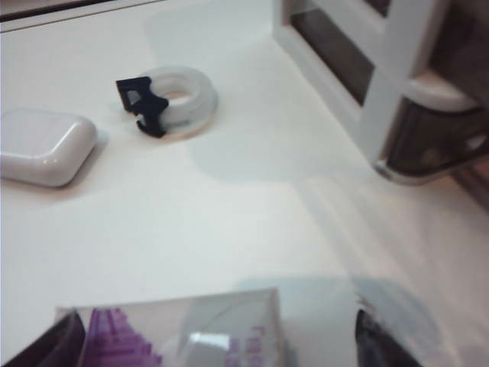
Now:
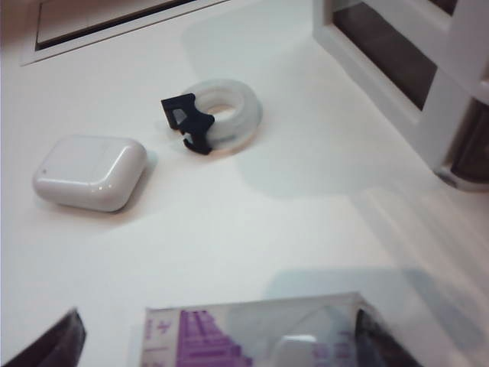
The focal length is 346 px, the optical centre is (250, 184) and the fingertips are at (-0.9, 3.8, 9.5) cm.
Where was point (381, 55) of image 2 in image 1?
[331, 56]
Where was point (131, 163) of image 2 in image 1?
[80, 140]
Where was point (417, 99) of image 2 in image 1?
[359, 97]
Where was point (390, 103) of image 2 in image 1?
[336, 101]
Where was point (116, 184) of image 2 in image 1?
[62, 159]
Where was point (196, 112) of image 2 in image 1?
[151, 94]
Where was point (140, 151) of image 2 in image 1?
[90, 128]
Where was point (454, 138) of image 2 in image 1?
[388, 133]
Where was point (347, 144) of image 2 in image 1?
[295, 137]
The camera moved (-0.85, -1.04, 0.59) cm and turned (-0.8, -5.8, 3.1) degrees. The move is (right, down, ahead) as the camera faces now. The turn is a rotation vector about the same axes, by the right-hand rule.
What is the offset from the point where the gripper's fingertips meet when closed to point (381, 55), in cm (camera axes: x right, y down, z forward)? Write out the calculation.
Same point in image 1: (331, 56)
Lens distortion: small
With the camera's turn undone = (331, 56) rotated by (0.8, 5.8, -3.1) degrees = (362, 41)
Disparity in x = 362 - 381 = -19 px
Pixels from centre = 362 - 250 = 112 px
Depth = (focal length * move right - pixels from centre * move ahead) / disparity = (346 * (-0.85) - 112 * 0.59) / (-19) = (-294.1 - 66.08) / (-19) = -360.18 / (-19) = 19.0 cm
Right of the camera = (x - centre x) * depth / focal length = (381 - 250) * 19.0 / 346 = 7.2 cm
Down from the camera = (y - centre y) * depth / focal length = (55 - 184) * 19.0 / 346 = -7.1 cm
From the fingertips = (right, down, depth) - fingertips = (7.2, -7.1, 19.0) - (-0.9, 3.8, 9.5) = (8.1, -10.9, 9.5) cm
Between the fingers? no
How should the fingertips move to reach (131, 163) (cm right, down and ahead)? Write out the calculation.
Same point in image 1: (80, 140)
Lens distortion: small
With the camera's turn undone = (80, 140) rotated by (0.8, 5.8, -3.1) degrees = (119, 145)
Disparity in y = 145 - 163 = -18 px
Pixels from centre = 145 - 184 = -39 px
Depth = (focal length * move down - pixels from centre * move ahead) / disparity = (346 * (-1.04) - (-39) * 0.59) / (-18) = (-359.84 - (-23.01)) / (-18) = -336.83 / (-18) = 18.7 cm
Right of the camera = (x - centre x) * depth / focal length = (131 - 250) * 18.7 / 346 = -6.4 cm
Down from the camera = (y - centre y) * depth / focal length = (163 - 184) * 18.7 / 346 = -1.1 cm
From the fingertips = (right, down, depth) - fingertips = (-6.4, -1.1, 18.7) - (-0.9, 3.8, 9.5) = (-5.5, -4.9, 9.2) cm
Between the fingers? no
